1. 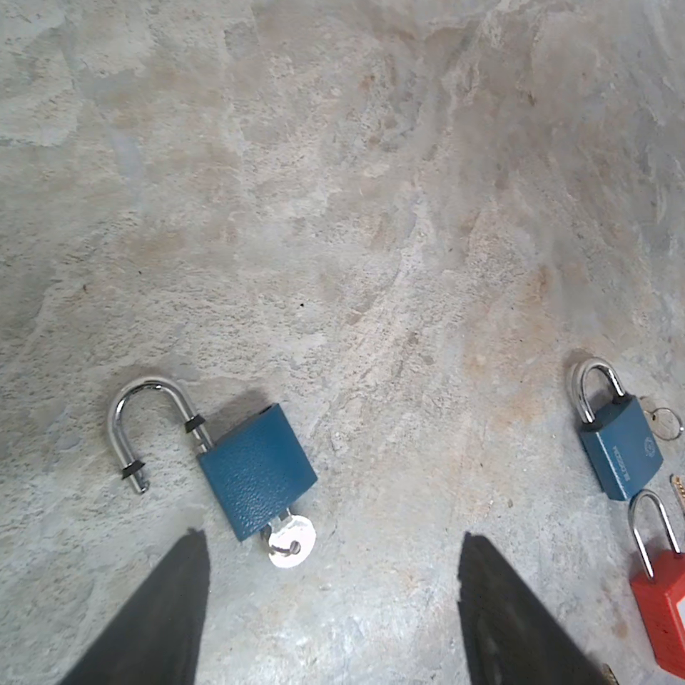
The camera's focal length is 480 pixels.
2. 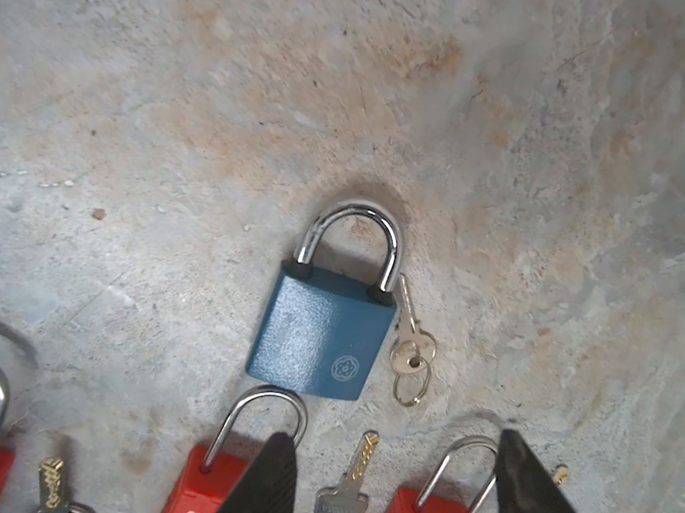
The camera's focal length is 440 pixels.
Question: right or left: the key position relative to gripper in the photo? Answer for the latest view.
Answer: left

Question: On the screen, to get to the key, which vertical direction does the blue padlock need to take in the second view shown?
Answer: down

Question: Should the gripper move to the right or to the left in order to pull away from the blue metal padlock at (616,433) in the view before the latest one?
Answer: left

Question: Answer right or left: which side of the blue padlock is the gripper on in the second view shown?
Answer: right

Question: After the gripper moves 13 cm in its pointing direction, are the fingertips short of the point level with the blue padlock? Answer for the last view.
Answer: no

